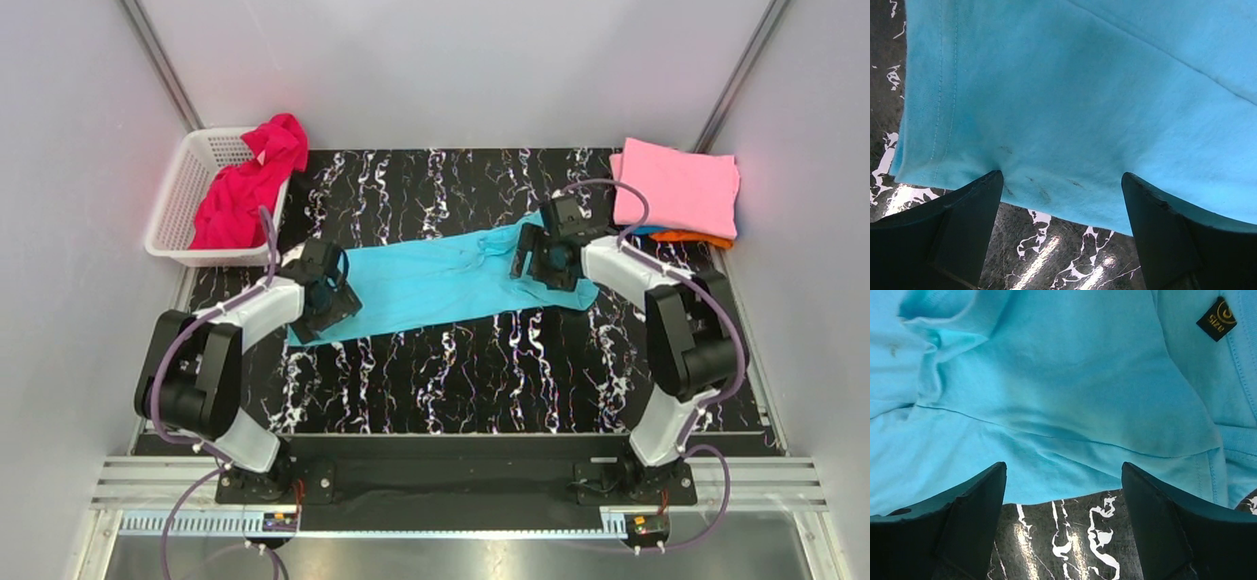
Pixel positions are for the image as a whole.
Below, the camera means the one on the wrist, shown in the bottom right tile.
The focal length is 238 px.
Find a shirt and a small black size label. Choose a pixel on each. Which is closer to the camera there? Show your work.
Shirt: at (1070, 399), depth ≈ 16.5 cm
Small black size label: at (1216, 318), depth ≈ 13.1 cm
Compare the depths: 13.1 < 16.5
Closer: small black size label
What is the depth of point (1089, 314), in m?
0.15
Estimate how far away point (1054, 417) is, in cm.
17.3
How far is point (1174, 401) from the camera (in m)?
0.15
